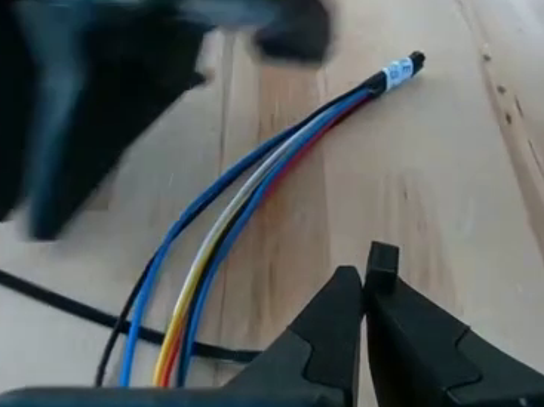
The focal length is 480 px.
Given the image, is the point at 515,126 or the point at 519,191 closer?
the point at 519,191

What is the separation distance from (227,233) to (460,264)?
88 millimetres

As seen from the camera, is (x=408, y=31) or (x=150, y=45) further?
(x=408, y=31)

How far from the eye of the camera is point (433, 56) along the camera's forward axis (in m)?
0.253

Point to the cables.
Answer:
(224,225)

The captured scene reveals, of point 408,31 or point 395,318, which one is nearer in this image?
point 395,318

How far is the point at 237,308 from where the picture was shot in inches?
6.56

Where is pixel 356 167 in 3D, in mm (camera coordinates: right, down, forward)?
(37, -15, 205)

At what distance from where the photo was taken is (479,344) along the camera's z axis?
6.6cm

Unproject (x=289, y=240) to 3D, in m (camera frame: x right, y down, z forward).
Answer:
(0.007, 0.014, 0.183)

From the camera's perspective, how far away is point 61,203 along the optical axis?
165 millimetres

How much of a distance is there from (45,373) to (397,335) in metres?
0.128

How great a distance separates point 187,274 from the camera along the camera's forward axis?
176mm

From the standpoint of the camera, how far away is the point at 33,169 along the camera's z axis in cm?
16.3

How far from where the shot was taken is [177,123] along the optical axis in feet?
0.749

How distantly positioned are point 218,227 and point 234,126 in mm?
58

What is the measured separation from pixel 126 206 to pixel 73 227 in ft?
0.069

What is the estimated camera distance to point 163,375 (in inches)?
5.98
